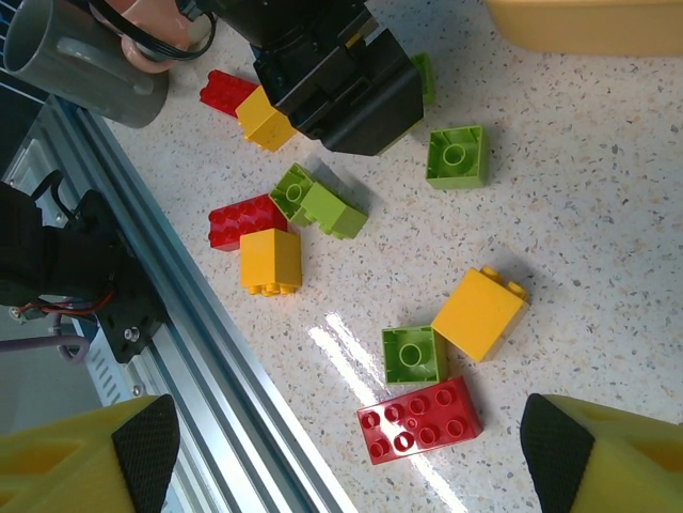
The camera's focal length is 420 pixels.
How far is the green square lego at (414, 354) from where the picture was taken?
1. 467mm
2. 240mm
2

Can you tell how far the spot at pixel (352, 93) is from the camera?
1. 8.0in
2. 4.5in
1

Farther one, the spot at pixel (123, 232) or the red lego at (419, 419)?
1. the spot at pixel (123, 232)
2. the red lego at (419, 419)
1

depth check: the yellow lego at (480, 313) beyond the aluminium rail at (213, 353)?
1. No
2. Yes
1

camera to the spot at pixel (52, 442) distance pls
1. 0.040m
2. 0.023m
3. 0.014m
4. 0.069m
4

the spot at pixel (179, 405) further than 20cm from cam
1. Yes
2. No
1

